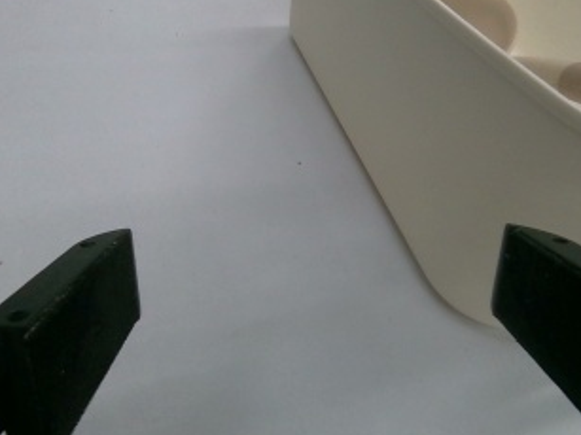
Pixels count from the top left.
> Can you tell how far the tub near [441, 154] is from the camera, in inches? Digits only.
5.9
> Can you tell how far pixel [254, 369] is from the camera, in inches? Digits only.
5.6
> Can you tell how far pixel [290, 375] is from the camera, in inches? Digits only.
5.6
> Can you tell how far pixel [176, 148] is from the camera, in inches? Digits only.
8.2
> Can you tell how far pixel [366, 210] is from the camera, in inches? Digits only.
7.8
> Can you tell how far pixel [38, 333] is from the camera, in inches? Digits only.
2.3
